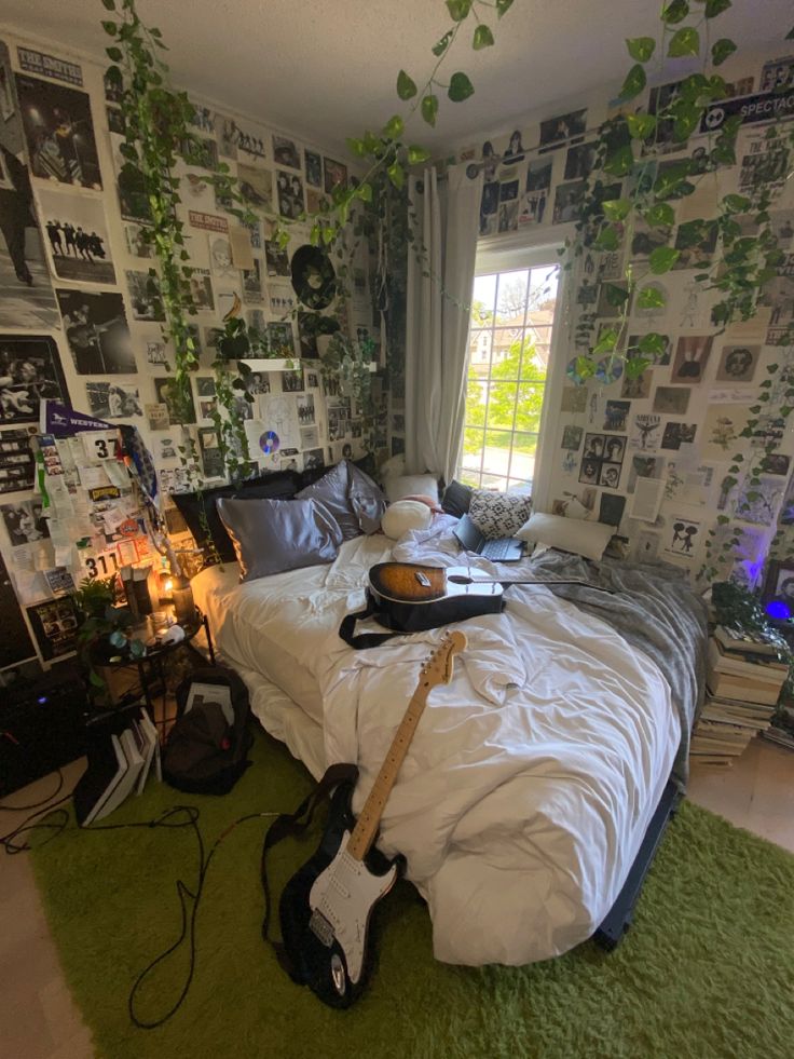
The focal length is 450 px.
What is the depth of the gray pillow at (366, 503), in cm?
243.9
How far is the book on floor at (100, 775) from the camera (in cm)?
151.7
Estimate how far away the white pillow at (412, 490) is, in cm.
259.8
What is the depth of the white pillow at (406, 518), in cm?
225.2
